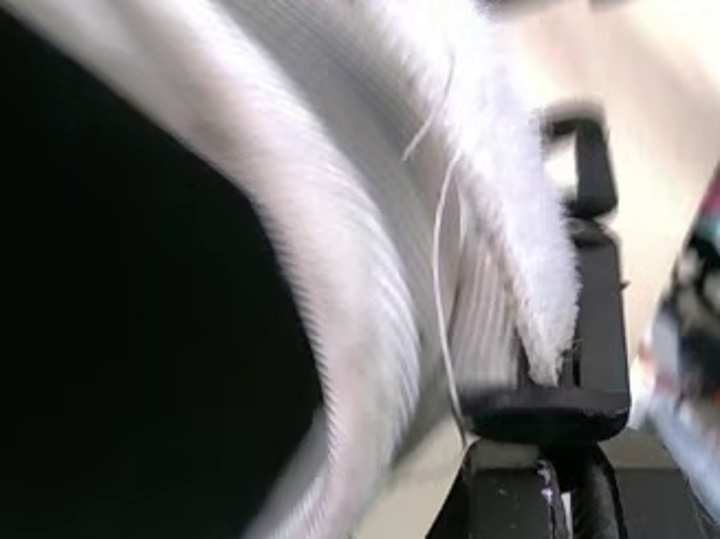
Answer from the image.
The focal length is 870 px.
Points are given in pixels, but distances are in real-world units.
Measured point to point, the spot at pixel x=481, y=254 and the spot at pixel x=386, y=423 are 1.8 centimetres apart.
The camera is separated from the spot at pixel x=692, y=520 by 6.8 centimetres.
From the look of it, the spot at pixel x=386, y=423 is 8.0 centimetres from the camera.
A straight line from the spot at pixel x=518, y=401 to the spot at pixel x=617, y=529 would be 1.5 centimetres long.
The camera's distance to the spot at pixel x=518, y=401 comes out to 7.8 centimetres.
A straight line from the spot at pixel x=483, y=368 to the spot at pixel x=692, y=520 would be 2.4 centimetres long.
In camera coordinates, the spot at pixel x=617, y=529 has a depth of 6.8 centimetres.
